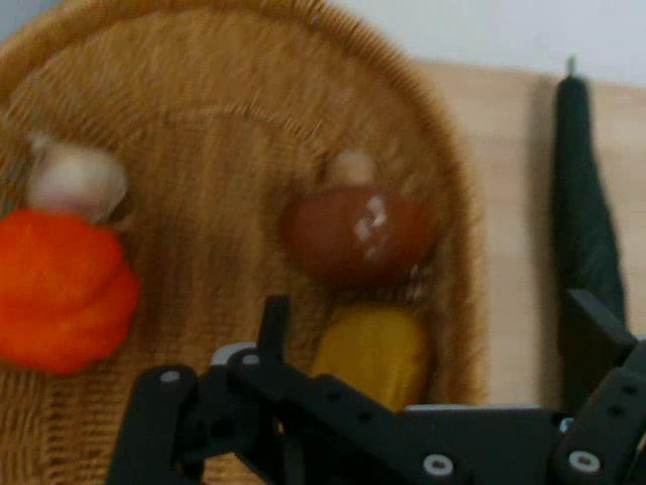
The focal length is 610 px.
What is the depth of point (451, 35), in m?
0.389
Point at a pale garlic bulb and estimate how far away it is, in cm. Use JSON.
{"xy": [76, 179], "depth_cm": 31.0}
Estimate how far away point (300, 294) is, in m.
0.345
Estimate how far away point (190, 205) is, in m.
0.355
